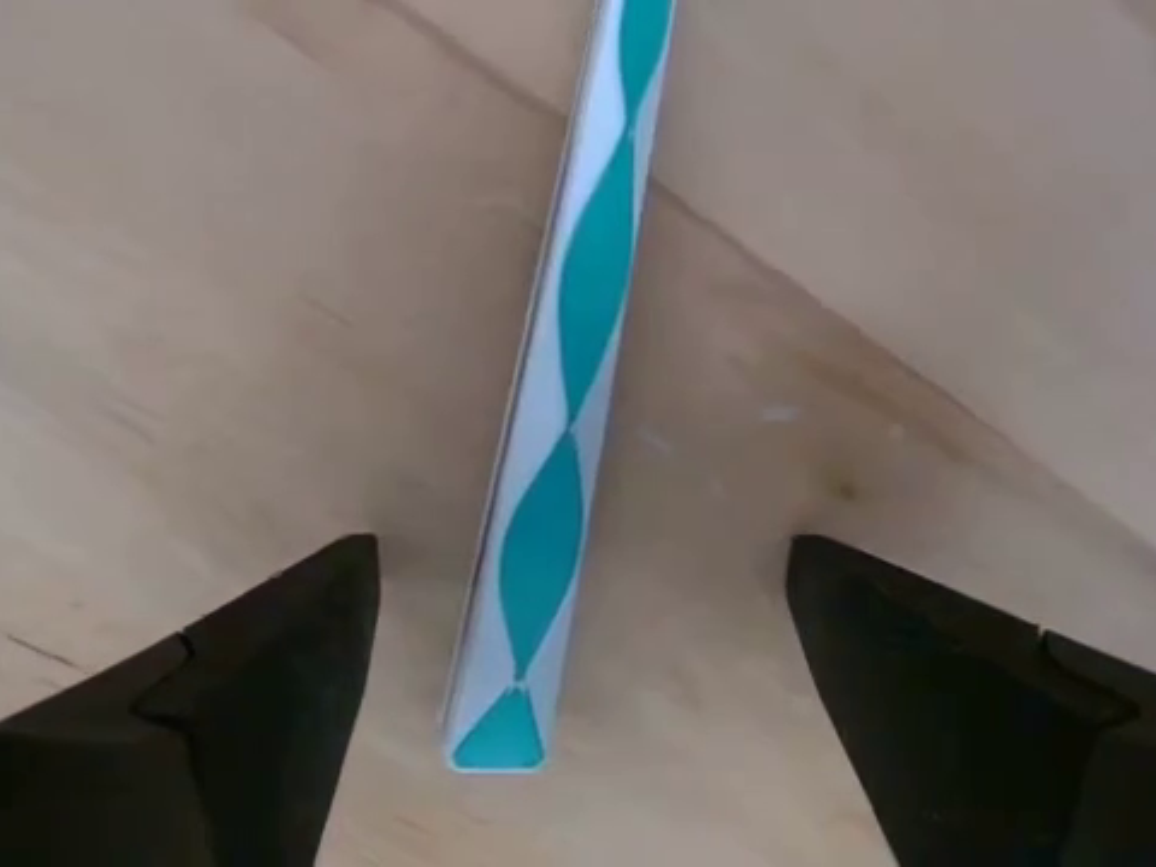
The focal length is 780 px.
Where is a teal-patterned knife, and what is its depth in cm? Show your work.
Pixel: (499, 718)
Endpoints: (518, 377), (610, 393)
Apparent span = √((610 − 518)² + (393 − 377)²) = 93 px
Physical span ≈ 1.2 cm
Distance from the camera = focal length × physical span / apparent span = 780 × 1.2 / 93 = 10.1 cm
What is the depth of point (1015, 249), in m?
0.098
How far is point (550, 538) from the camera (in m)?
0.100
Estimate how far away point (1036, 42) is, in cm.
9.2
